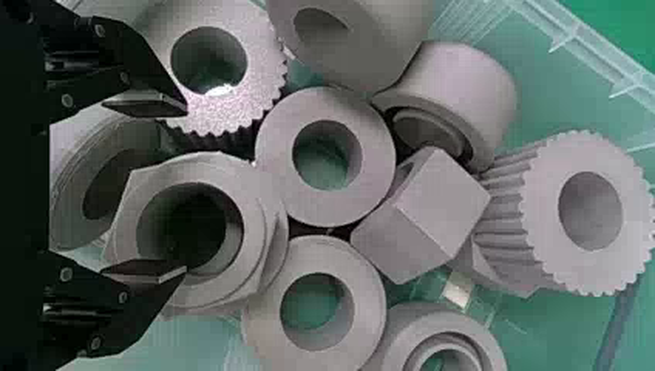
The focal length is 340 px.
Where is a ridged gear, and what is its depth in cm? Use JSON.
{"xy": [547, 248], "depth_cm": 19.9}
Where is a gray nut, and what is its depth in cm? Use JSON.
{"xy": [410, 235], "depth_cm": 20.3}
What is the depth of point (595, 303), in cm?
22.9
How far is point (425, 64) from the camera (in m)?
0.216
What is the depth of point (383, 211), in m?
0.210
